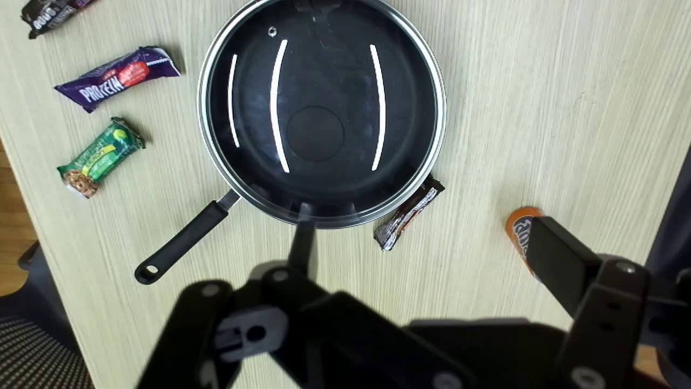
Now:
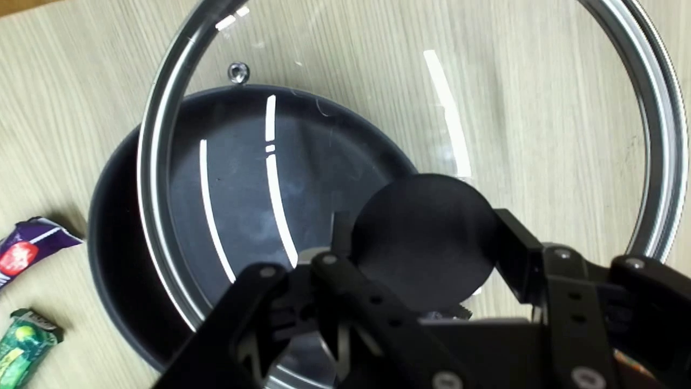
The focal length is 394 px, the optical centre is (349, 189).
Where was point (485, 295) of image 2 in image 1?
[456, 181]
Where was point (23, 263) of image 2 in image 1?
[137, 78]
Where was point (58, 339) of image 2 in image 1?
[143, 145]
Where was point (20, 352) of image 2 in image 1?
[113, 148]
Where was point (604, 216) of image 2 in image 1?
[549, 142]
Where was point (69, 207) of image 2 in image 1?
[173, 45]
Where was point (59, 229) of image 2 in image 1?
[168, 60]
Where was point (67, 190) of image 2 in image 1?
[175, 31]
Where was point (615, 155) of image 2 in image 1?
[568, 100]
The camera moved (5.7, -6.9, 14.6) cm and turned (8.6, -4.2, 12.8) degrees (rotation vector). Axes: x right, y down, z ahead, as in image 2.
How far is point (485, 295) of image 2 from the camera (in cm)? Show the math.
In image 1: (456, 181)
Lens distortion: small
With the camera's turn undone = (456, 181) rotated by (-8.6, 4.2, -12.8) degrees = (490, 213)
Parallax in y = 213 - 295 = -82 px
Pixels from centre = 213 - 189 = 24 px
Depth = (focal length * move down - pixels from centre * move ahead) / parallax = (394 * (-6.9) - 24 * 14.6) / (-82) = (-2718.6 - 350.4) / (-82) = -3069 / (-82) = 37.4 cm
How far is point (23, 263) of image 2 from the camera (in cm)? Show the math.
In image 1: (137, 78)
Lens distortion: small
With the camera's turn undone = (137, 78) rotated by (-8.6, 4.2, -12.8) degrees = (165, 185)
Parallax in x = 165 - 23 = 142 px
Pixels from centre = 165 - 349 = -184 px
Depth = (focal length * move right - pixels from centre * move ahead) / parallax = (394 * 5.7 - (-184) * 14.6) / 142 = (2245.8 - (-2686.4)) / 142 = 4932.2 / 142 = 34.7 cm
